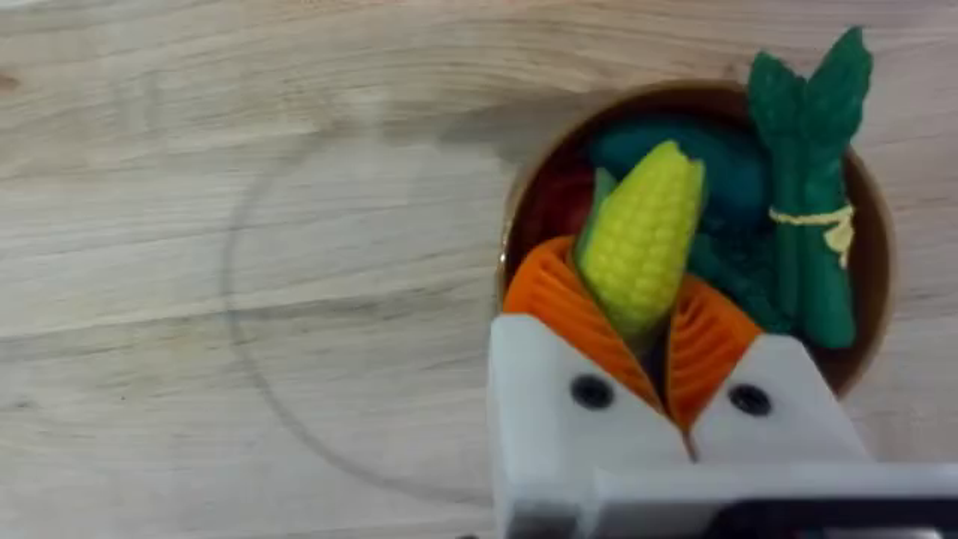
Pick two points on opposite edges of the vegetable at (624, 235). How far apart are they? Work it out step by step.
Physical span ~ 3.3 cm
Endpoints: (586, 222), (687, 257)
Span in the image = sqrt((687 - 586)**2 + (257 - 222)**2) = 107 px
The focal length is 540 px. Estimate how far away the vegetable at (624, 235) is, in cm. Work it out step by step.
Distance = focal length * physical span / span in the image = 540 * 3.3 / 107 = 16.7 cm
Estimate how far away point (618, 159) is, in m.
0.227
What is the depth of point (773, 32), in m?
0.294
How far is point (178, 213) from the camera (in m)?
0.324
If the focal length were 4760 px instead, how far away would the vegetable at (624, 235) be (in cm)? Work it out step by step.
Distance = focal length * physical span / span in the image = 4760 * 3.3 / 107 = 146.8 cm
